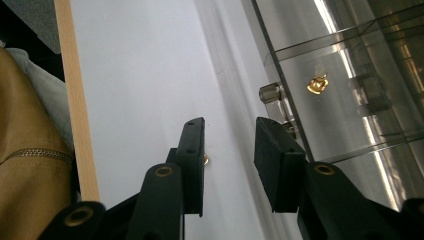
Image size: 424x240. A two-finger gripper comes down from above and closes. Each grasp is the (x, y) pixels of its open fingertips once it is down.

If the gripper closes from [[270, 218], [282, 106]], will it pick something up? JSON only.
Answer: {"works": false, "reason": "finger_hits_object"}

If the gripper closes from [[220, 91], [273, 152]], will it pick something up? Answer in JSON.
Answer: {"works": false, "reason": "slips"}

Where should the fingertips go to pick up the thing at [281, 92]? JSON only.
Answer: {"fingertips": [[241, 120], [294, 95]]}

